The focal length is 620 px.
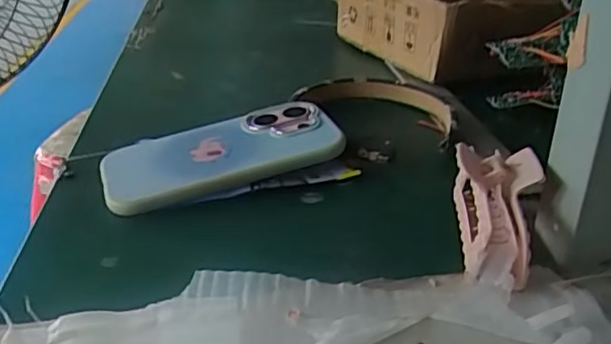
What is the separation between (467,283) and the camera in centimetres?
32.2

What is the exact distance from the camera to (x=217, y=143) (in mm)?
438

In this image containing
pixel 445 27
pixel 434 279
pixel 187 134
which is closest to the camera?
pixel 434 279

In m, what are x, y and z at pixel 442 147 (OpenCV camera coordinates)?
(0.102, -0.018, 0.460)

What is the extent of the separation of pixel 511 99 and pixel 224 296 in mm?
360

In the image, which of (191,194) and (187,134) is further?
(187,134)

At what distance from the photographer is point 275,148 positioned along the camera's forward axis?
1.433ft

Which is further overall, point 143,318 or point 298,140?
point 298,140

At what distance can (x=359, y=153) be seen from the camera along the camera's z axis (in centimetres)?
44.6

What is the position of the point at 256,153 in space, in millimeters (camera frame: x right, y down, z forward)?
(-34, -13, 435)

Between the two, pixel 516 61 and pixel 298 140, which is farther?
pixel 516 61

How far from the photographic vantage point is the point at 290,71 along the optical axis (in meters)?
0.727

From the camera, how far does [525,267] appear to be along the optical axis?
318 millimetres

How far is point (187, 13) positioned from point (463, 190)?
634mm

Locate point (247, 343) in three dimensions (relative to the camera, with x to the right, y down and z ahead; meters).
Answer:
(-0.026, 0.079, 0.284)

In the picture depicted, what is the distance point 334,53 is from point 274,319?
497mm

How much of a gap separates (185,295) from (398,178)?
189 mm

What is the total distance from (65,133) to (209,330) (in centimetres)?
98.5

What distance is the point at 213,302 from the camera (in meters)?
0.304

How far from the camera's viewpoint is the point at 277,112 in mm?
467

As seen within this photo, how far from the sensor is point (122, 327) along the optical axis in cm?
29.7

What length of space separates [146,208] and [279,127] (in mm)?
116

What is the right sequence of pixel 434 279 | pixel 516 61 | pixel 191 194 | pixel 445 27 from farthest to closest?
pixel 445 27 > pixel 516 61 > pixel 191 194 > pixel 434 279
